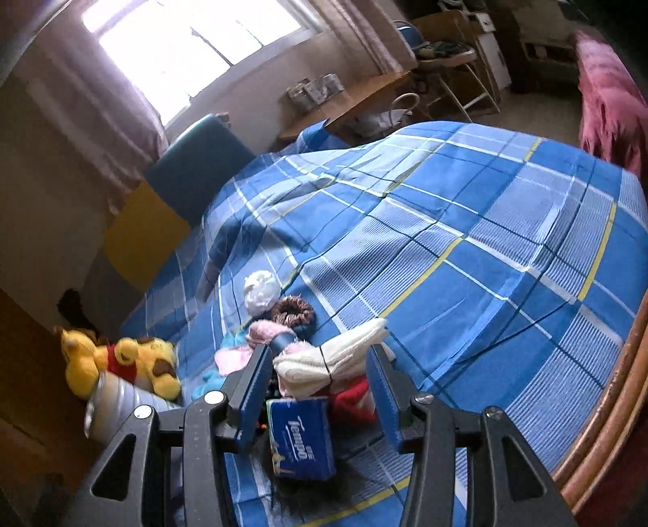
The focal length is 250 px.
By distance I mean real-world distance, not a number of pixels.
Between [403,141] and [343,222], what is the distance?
23.6cm

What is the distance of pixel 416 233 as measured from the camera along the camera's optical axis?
0.942 ft

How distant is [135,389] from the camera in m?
0.300

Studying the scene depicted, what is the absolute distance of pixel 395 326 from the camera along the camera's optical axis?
24.0 centimetres

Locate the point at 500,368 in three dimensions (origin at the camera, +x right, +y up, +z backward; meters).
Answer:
(0.146, -0.068, -0.151)

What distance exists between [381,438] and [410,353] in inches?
3.24

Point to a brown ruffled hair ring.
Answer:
[293,311]

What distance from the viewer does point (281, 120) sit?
1081 millimetres

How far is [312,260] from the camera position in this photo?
36.7 cm

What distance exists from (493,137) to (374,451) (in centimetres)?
47.7

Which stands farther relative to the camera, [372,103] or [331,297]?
[372,103]

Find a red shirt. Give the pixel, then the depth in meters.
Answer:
(120, 369), 0.324 meters

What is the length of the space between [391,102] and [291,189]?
671mm

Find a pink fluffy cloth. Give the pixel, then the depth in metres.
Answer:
(263, 330), 0.286 metres

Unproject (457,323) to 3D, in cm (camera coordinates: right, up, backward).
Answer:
(12.7, -3.7, -20.0)

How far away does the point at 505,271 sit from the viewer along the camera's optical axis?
191mm

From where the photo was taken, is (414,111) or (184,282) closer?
(184,282)

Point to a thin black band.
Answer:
(327,360)

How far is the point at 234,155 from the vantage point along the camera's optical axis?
2.749 feet

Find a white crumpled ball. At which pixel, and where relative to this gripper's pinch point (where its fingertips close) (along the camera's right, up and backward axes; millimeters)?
(261, 292), offset (-82, 23, -224)

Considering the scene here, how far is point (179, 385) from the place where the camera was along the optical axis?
386 millimetres

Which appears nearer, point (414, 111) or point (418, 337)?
point (418, 337)
